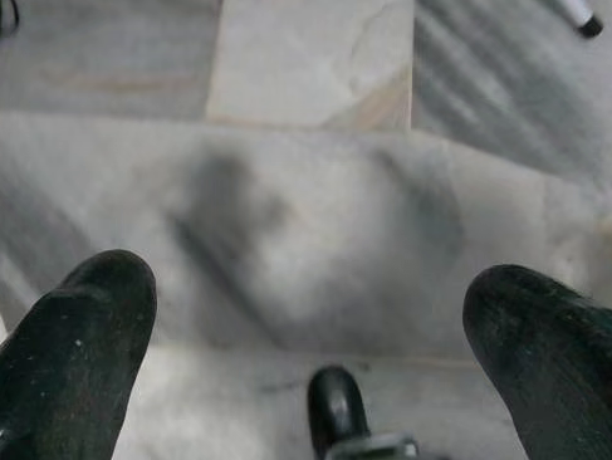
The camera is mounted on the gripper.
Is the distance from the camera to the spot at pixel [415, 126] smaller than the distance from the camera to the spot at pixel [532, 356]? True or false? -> false
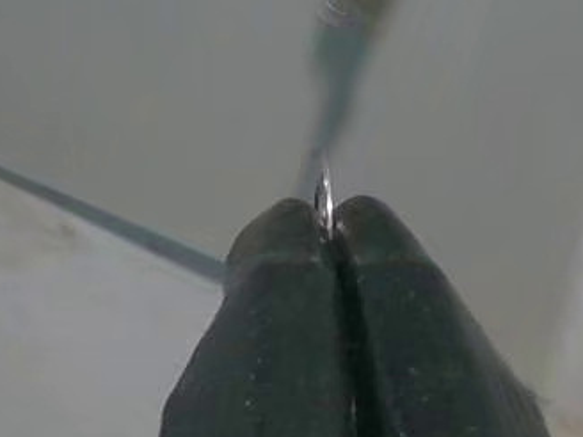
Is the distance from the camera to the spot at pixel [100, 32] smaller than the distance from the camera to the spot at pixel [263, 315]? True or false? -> false
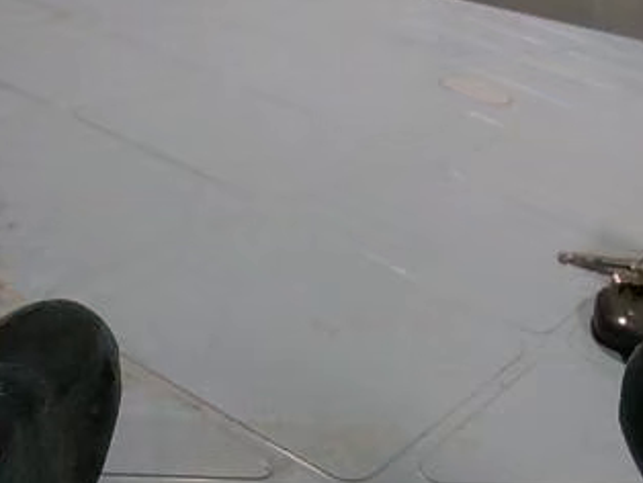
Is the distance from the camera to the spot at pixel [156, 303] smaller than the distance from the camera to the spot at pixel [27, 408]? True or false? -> false
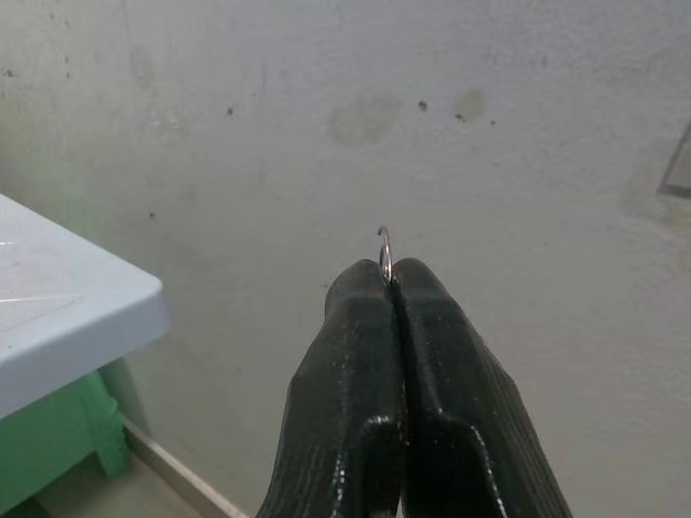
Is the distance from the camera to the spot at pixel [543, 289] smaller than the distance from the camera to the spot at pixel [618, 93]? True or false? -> false
